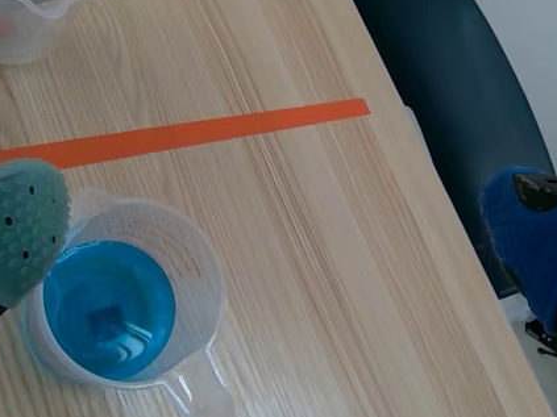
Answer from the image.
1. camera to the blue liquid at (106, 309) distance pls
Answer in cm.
I'd say 33 cm.
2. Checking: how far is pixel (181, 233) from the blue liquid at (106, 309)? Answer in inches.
About 3 in.
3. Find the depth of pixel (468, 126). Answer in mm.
Looks like 629 mm.
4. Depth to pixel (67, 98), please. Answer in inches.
Looks like 15 in.
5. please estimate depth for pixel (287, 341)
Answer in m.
Maybe 0.40 m.
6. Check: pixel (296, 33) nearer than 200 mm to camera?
No.
